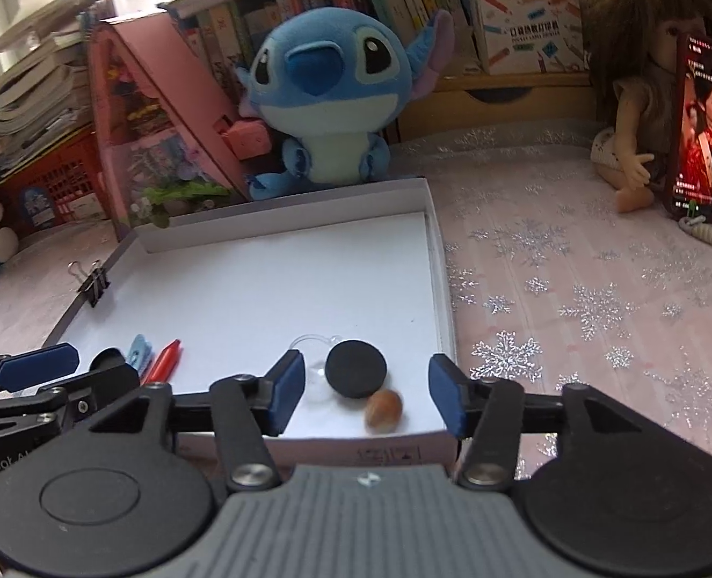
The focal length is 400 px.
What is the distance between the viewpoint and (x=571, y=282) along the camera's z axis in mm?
243

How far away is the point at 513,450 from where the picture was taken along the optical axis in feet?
0.210

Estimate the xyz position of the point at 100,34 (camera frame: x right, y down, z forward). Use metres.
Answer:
(-0.236, -0.224, 0.252)

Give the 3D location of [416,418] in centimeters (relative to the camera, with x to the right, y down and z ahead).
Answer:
(3.0, 6.6, 19.4)

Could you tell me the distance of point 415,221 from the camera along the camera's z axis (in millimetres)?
326

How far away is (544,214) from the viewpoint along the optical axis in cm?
30.5

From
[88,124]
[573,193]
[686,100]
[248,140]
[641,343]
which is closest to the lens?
[641,343]

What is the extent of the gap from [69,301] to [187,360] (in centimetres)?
21.3

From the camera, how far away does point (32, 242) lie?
0.488 m

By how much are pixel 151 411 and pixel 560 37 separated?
0.470 m

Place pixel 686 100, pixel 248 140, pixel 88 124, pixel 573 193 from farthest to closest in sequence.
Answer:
pixel 88 124 → pixel 248 140 → pixel 573 193 → pixel 686 100

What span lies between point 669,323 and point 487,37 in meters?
0.329

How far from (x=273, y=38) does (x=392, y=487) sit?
347 millimetres

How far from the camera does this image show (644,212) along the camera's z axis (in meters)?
0.280

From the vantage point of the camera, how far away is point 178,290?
32.3 centimetres

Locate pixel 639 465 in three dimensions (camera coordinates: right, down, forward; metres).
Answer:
(0.048, 0.031, 0.051)

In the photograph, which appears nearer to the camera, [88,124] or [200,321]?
[200,321]

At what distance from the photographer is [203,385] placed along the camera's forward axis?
0.778 feet

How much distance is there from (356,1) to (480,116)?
0.184m

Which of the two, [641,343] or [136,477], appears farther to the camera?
[641,343]

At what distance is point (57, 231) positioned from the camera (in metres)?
0.475

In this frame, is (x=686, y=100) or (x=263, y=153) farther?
(x=263, y=153)

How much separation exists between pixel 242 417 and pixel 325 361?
15.9 centimetres
